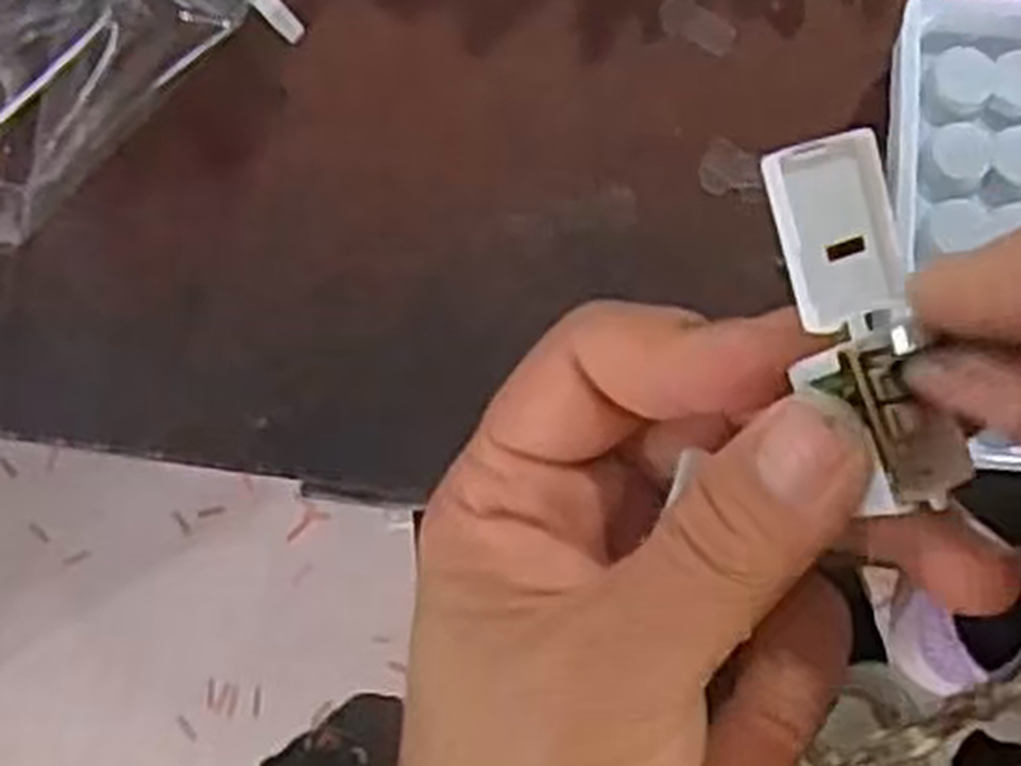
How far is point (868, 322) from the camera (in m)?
0.186
